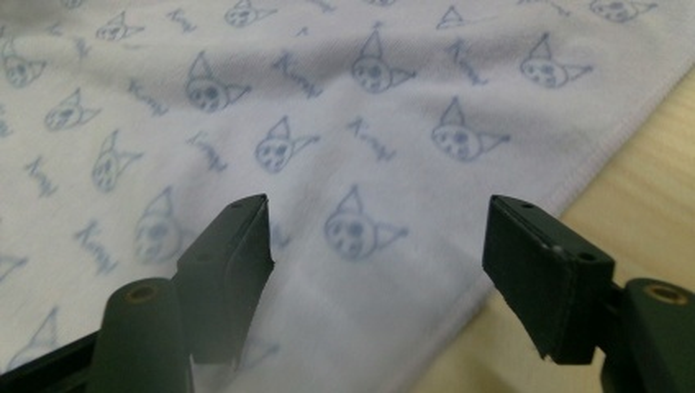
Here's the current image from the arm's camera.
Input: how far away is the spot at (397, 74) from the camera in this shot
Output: 16.7 cm
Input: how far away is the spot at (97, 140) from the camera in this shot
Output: 17.2 cm
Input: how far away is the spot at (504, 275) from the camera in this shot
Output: 8.8 cm
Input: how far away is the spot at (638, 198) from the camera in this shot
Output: 13.0 cm
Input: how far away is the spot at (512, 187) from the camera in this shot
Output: 12.4 cm
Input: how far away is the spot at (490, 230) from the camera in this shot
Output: 9.2 cm
